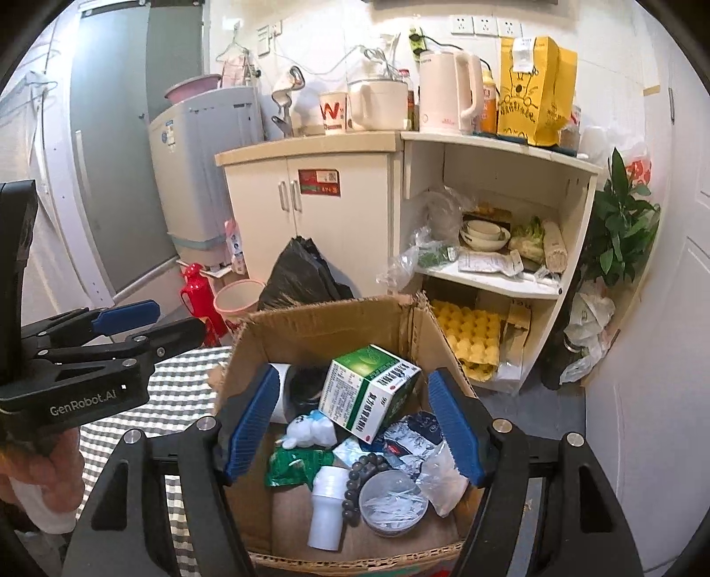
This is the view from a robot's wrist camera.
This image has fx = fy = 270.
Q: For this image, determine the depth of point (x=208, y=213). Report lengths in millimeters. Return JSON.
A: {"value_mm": 994}
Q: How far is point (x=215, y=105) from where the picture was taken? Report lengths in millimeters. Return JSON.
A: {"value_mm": 815}
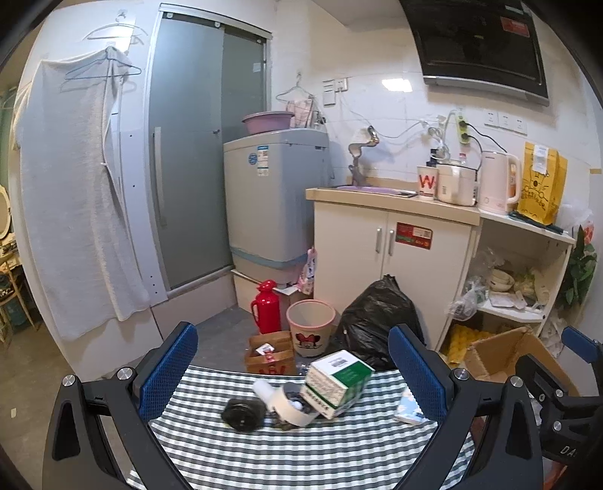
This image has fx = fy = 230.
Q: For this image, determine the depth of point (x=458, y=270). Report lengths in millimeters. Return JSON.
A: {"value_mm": 694}
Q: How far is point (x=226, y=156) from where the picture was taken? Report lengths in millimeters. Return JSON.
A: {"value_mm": 1154}
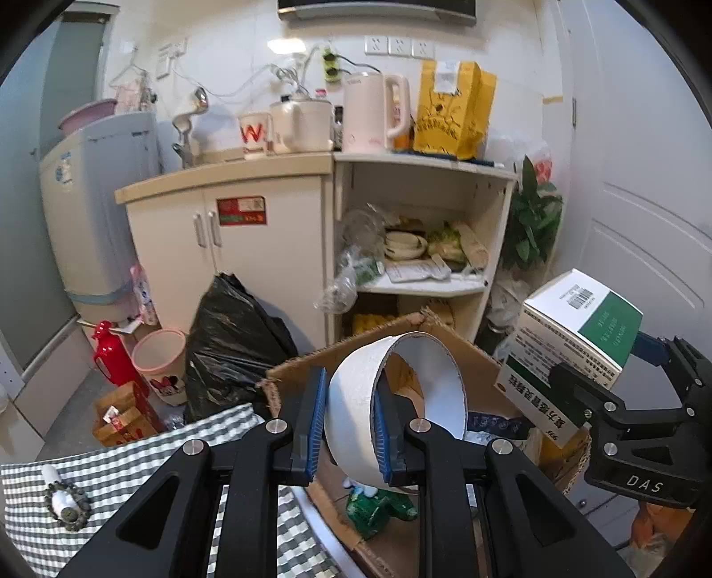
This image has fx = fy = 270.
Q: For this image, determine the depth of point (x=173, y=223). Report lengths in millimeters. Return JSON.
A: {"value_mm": 679}
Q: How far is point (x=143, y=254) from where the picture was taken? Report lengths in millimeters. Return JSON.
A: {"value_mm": 744}
